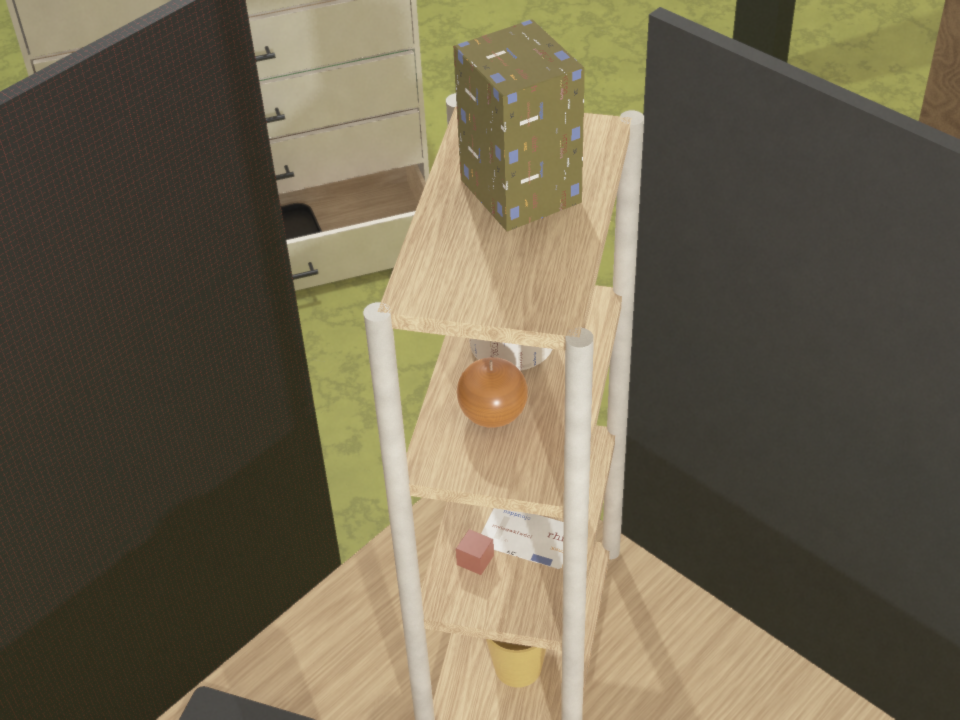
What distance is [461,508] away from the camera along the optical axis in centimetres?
144.3

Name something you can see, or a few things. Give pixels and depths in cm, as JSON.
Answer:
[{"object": "card", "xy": [526, 536], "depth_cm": 141.5}]

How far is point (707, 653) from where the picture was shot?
5.127 ft

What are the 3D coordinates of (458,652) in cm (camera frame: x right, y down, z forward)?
(-2.3, 31.1, 155.6)

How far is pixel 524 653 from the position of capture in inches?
57.54

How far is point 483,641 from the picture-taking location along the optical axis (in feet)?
5.134

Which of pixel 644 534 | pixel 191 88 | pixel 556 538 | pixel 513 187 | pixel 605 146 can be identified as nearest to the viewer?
pixel 513 187

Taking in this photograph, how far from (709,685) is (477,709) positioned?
9.66 inches

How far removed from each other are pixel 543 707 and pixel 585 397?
53.8 centimetres

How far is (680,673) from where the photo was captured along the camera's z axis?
154.7 cm

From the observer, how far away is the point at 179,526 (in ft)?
6.576

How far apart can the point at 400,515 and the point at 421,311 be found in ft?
0.753

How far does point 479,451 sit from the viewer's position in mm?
1235

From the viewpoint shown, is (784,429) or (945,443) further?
(784,429)

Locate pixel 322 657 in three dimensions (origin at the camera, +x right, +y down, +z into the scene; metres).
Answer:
(-0.169, 0.320, 1.576)

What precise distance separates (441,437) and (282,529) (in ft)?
3.297

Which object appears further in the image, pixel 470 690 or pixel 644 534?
pixel 644 534

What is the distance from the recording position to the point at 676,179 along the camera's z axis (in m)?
1.726
